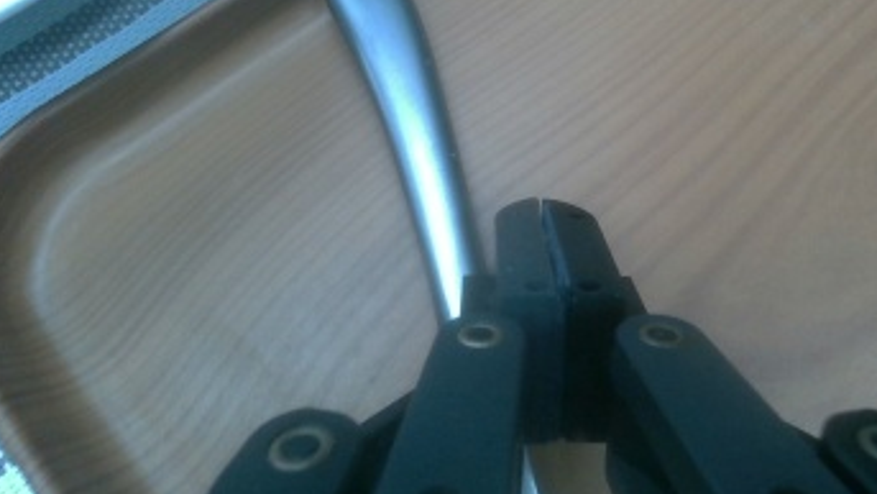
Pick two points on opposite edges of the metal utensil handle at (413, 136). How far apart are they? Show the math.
Physical size ~ 1.3 cm
Edge pixels: (391, 145), (449, 124)
Size in pixels = sqrt((449 - 391)**2 + (145 - 124)**2) = 62 px
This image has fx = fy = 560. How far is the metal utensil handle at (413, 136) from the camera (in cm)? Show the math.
Depth = focal length * physical size / size in pixels = 560 * 1.3 / 62 = 11.7 cm
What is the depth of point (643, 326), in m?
0.073
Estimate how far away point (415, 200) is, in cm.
11.5
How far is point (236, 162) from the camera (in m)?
0.119
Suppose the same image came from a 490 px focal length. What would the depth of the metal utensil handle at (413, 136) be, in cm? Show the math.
Depth = focal length * physical size / size in pixels = 490 * 1.3 / 62 = 10.3 cm
